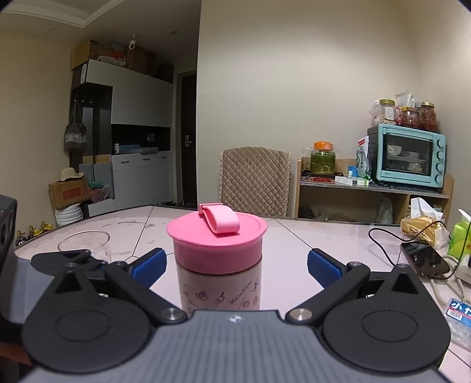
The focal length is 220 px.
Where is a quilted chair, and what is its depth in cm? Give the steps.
Position in the image: (254, 179)
Edge pixels: (220, 180), (289, 183)
Span in pixels = sqrt((289 - 220)**2 + (183 - 180)**2) = 69 px
True span ~ 42.0 cm
Distance = focal length * true span / span in pixels = 220 * 42.0 / 69 = 133.9 cm
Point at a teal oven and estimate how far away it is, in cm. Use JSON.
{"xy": [407, 156], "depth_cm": 88.6}
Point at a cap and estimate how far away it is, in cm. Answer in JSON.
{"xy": [216, 244], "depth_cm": 16.1}
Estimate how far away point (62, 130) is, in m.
1.730
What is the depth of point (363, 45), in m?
0.994
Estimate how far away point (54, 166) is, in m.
1.701
